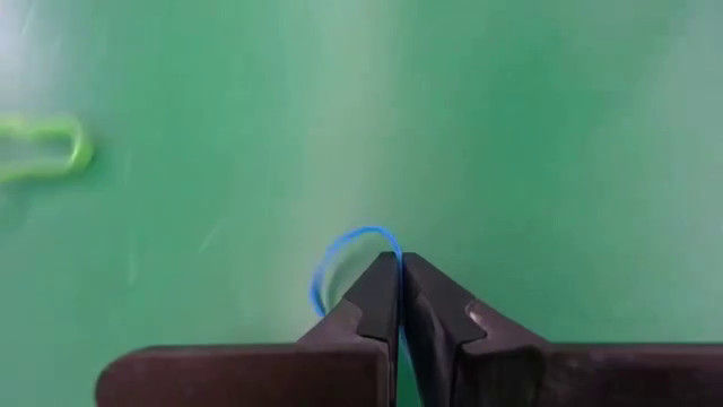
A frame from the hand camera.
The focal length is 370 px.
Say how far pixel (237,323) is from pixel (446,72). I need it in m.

Roughly 0.123 metres.

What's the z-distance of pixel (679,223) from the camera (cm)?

Roughly 12.2 centimetres.

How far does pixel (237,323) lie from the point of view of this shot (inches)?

Roughly 4.7 inches.

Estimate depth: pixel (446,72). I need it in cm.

Roughly 14.9 centimetres.

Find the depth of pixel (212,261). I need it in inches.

Roughly 5.0 inches.

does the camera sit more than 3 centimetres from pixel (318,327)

Yep.

